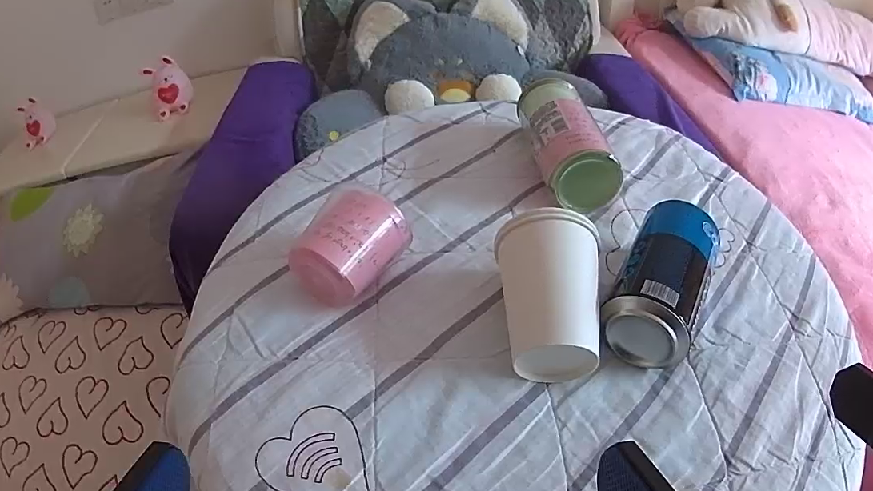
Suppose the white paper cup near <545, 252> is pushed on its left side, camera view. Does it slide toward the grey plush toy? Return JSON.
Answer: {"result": "no"}
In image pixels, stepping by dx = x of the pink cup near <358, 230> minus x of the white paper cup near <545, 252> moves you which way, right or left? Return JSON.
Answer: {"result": "left"}
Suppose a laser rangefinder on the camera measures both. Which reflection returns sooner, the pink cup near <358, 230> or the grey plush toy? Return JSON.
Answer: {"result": "the pink cup"}
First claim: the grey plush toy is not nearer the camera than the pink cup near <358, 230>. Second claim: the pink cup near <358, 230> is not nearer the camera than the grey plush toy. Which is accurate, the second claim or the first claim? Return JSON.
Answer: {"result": "the first claim"}
